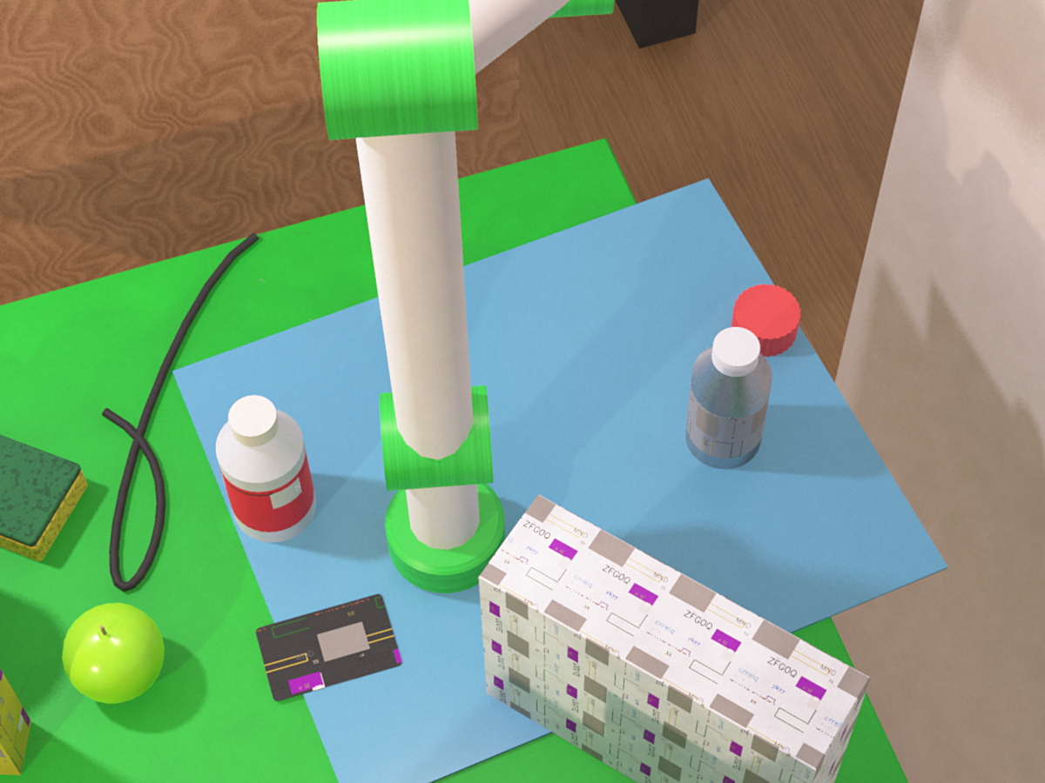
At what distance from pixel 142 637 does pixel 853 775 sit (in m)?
0.46

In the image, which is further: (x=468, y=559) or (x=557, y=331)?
(x=557, y=331)

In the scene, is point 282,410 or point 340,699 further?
point 282,410

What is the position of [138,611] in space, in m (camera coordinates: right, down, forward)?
(-0.244, 0.140, 1.242)

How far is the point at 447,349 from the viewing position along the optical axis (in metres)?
1.05

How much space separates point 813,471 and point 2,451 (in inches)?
21.77

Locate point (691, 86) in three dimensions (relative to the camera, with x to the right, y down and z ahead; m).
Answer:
(0.236, -0.428, 2.735)

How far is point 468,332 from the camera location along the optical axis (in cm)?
140.1

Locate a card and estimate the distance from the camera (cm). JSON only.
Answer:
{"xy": [327, 647], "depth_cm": 127.2}

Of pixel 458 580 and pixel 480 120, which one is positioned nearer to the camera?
pixel 458 580

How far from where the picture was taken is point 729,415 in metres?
1.28

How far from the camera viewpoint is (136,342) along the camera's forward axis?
1.40m

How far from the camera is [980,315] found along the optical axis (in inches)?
62.12

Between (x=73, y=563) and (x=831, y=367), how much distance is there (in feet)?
4.51

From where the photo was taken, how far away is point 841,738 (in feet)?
3.60

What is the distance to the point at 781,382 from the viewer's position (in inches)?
54.17

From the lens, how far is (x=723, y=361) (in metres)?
1.25

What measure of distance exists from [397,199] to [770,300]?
53.0 cm
